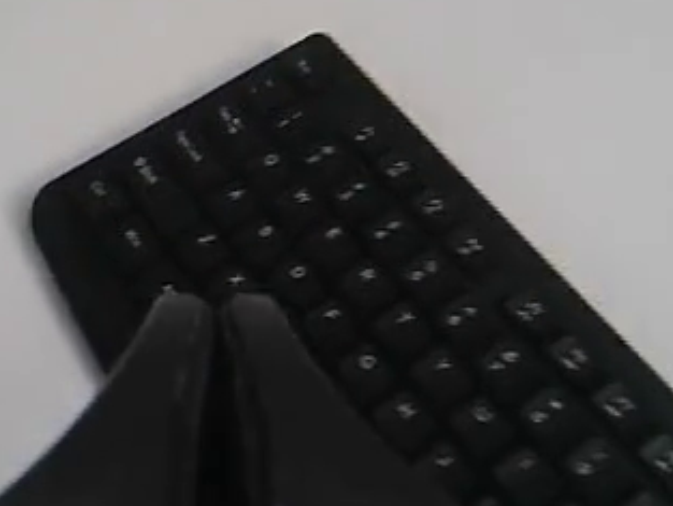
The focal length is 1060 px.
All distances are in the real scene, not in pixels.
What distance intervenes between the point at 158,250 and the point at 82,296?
30 mm

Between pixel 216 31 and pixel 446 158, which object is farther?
pixel 216 31

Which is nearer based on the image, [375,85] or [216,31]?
[375,85]

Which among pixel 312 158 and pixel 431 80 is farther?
pixel 431 80

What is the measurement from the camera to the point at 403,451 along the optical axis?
33.6 cm

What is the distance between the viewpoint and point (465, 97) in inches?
16.90

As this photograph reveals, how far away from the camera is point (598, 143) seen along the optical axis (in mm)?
422

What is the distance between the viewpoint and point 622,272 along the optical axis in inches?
15.58

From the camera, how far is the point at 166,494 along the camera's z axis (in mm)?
76

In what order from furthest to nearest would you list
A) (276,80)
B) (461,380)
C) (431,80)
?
(431,80) → (276,80) → (461,380)

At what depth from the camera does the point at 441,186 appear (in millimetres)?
383

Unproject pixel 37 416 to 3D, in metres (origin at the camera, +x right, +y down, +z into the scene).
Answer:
(-0.100, 0.055, 0.354)

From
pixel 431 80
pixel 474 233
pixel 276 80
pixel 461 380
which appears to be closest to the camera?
pixel 461 380

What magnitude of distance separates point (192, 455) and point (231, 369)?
15 mm

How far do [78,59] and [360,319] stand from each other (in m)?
0.168

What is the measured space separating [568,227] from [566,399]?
0.263 feet

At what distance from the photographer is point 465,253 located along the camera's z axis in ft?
1.208

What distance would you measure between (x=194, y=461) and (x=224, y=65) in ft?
1.176

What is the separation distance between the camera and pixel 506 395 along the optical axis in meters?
0.346

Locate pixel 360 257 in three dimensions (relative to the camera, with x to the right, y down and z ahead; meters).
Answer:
(0.008, 0.001, 0.367)

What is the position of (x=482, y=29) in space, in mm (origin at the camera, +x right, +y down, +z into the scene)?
(61, -94, 447)

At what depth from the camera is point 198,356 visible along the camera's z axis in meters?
0.100

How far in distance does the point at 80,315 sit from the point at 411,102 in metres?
0.158
